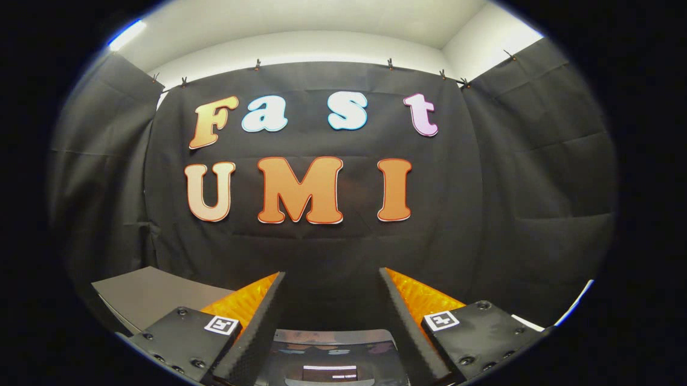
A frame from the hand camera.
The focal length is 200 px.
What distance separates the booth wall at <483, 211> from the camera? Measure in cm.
93.5
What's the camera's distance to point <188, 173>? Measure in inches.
30.0
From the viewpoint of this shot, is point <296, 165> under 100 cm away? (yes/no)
Yes
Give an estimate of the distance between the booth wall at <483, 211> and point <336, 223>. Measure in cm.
87.8
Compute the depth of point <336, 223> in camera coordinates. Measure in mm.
850
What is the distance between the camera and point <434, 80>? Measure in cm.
102.6
